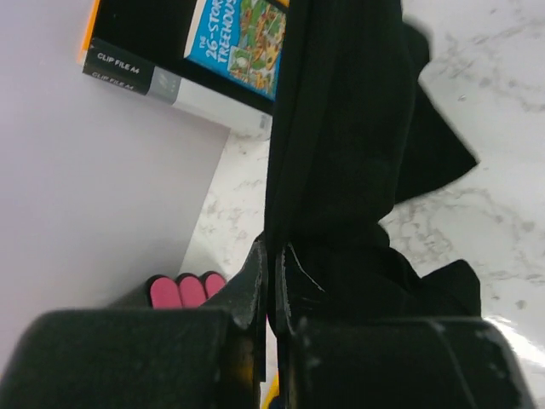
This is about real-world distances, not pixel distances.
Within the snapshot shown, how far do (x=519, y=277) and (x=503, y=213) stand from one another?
7.8cm

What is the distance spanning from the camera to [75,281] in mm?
572

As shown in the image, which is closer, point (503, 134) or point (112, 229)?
point (503, 134)

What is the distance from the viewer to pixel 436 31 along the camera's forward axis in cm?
48.0

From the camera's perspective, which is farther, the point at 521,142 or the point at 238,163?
the point at 238,163

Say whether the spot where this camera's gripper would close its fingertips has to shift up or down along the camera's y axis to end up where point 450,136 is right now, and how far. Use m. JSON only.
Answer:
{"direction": "up", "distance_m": 0.110}

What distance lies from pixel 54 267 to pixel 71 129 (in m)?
0.227

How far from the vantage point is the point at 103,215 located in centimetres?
56.4

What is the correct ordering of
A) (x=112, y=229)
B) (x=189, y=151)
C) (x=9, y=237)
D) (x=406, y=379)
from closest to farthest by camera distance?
(x=406, y=379) → (x=9, y=237) → (x=112, y=229) → (x=189, y=151)

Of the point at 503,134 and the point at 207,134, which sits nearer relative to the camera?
the point at 503,134

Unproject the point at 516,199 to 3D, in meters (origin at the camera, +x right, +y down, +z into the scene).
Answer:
(0.294, -0.007, 0.406)

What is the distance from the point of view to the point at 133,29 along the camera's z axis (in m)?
0.459

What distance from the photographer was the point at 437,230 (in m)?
0.453

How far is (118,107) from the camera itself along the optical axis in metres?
0.517

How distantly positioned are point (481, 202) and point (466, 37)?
0.231m

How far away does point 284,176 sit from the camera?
134 millimetres

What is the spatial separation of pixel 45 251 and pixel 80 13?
0.352 metres

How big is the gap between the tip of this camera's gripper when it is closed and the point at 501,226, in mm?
384

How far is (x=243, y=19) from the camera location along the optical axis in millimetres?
522

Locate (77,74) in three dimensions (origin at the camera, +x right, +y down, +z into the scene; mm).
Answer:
(-278, -183, 460)

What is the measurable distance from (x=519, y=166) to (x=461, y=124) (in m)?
0.088

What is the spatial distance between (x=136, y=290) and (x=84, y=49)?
35.5 cm

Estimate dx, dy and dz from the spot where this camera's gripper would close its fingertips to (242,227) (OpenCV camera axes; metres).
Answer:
(-0.067, 0.025, 0.502)

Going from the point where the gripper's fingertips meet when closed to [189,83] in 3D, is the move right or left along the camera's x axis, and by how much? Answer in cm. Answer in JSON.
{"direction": "left", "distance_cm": 13.5}

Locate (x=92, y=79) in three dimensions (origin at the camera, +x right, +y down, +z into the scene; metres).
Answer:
(-0.266, -0.181, 0.475)

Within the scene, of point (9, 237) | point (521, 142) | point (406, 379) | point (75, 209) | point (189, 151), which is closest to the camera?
point (406, 379)

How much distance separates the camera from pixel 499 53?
432 mm
